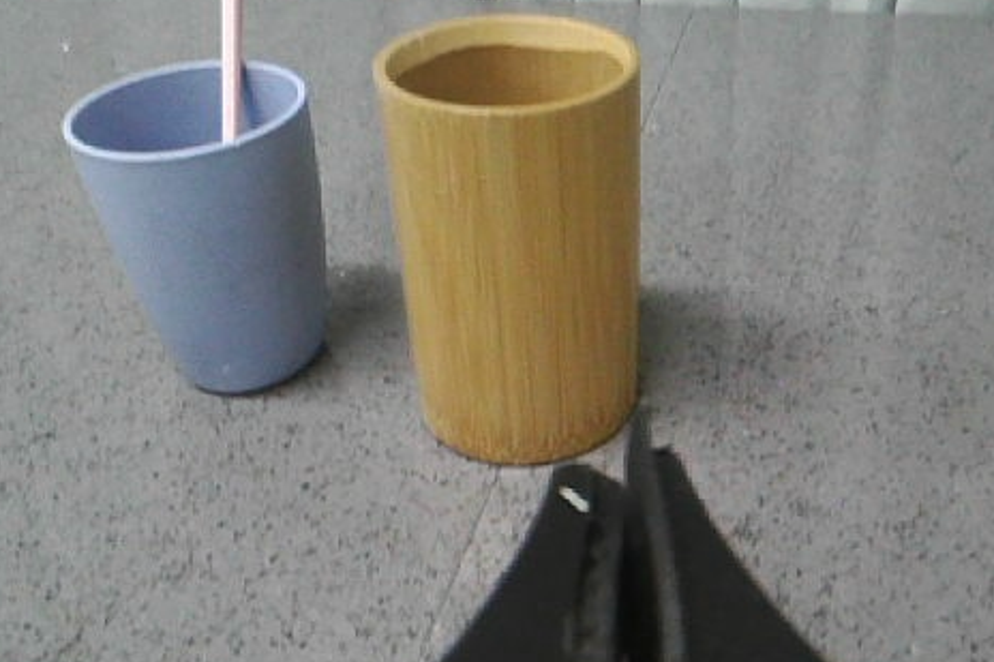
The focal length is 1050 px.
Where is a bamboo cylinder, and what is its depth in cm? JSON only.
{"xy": [508, 110], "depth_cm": 29.0}
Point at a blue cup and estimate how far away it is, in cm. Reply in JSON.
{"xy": [213, 223], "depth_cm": 34.5}
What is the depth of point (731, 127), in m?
0.581
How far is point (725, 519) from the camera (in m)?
0.334
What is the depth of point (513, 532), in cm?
33.2
